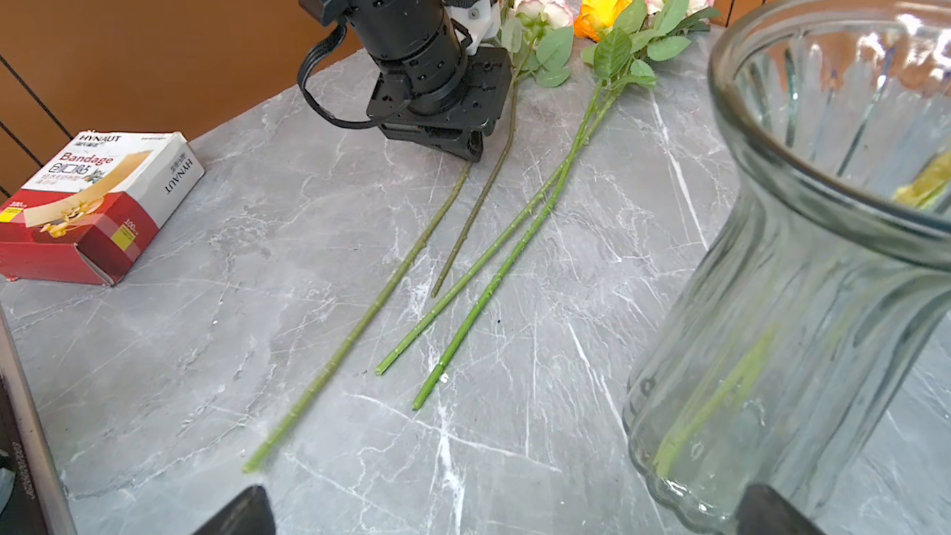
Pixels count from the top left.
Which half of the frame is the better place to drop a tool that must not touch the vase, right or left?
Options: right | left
left
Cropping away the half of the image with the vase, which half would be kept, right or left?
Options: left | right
left
